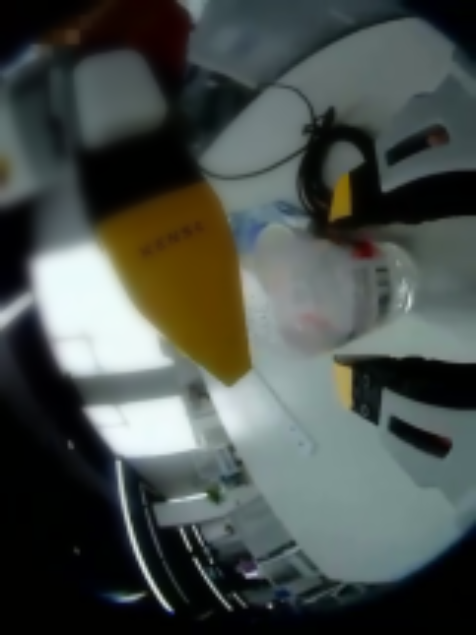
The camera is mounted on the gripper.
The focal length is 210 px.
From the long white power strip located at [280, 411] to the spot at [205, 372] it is 76.8 cm.
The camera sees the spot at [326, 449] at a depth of 23.8 cm.
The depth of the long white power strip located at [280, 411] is 35.9 cm.
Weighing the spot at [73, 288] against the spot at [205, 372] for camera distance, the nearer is the spot at [205, 372].
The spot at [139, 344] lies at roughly 244.4 cm from the camera.
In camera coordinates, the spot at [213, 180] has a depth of 54.3 cm.
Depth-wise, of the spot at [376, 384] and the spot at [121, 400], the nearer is the spot at [376, 384].
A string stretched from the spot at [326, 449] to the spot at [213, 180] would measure 68.1 cm.
